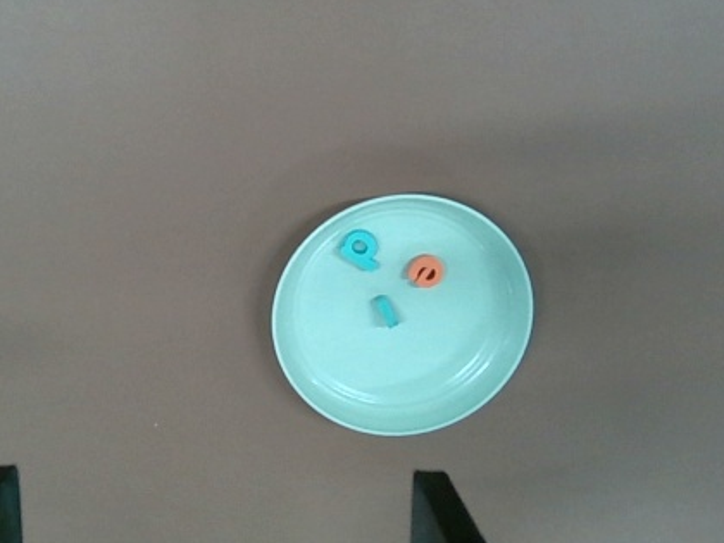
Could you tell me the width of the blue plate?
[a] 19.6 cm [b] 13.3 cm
[a]

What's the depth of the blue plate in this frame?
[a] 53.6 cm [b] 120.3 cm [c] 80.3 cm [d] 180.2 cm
[a]

